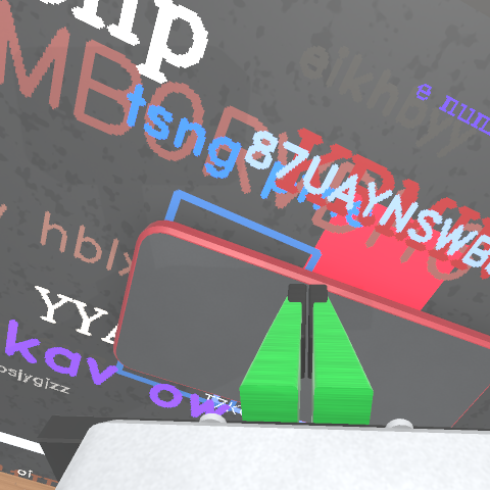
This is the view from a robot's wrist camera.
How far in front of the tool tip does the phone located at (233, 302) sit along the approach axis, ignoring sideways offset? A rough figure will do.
2 centimeters.
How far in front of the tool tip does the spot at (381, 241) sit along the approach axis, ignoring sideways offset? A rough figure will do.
3 centimeters.
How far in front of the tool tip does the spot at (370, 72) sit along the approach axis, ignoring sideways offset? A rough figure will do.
3 centimeters.
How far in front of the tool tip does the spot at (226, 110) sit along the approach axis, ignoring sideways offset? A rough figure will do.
3 centimeters.
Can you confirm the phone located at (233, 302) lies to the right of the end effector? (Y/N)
N.
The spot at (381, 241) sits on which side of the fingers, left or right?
Right.
